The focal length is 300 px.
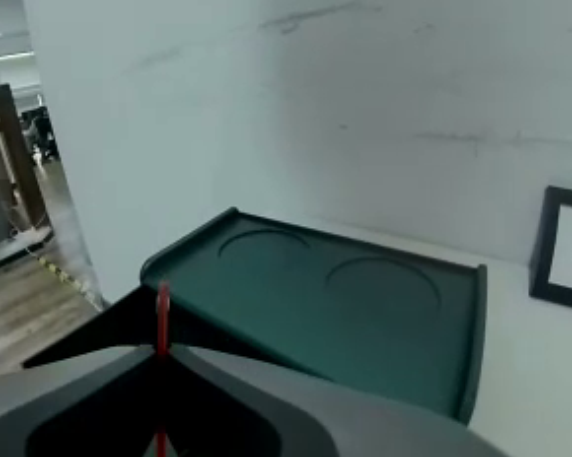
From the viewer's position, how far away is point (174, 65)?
1.508 feet

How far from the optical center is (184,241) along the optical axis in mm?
260

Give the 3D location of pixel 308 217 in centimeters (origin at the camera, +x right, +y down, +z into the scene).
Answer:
(3.4, -1.6, 47.0)

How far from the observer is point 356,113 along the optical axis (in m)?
0.373

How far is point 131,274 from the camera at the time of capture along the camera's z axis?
90.0 centimetres

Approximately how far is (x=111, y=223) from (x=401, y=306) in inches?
34.68

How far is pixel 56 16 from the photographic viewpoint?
21.30 inches

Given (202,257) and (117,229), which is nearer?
(202,257)

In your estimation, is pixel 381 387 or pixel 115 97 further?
pixel 115 97

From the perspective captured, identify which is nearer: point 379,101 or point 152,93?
point 379,101

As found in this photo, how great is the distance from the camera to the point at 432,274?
9.24 inches

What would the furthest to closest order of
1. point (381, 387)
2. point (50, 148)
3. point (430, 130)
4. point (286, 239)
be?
1. point (50, 148)
2. point (430, 130)
3. point (286, 239)
4. point (381, 387)

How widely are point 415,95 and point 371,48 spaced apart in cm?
7.2

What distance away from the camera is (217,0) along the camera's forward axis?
0.370 m

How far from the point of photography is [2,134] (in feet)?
4.251

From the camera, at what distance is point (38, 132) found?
378.3 cm

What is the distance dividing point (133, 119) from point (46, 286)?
1439mm

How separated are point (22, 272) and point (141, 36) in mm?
1855

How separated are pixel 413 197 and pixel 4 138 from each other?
224.5cm

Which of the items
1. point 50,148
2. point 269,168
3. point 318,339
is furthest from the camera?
point 50,148

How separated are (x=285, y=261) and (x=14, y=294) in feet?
6.222

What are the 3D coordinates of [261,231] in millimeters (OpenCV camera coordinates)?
(-23, 3, 294)

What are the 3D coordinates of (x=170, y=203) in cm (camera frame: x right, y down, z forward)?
(-25.3, -5.4, 62.7)
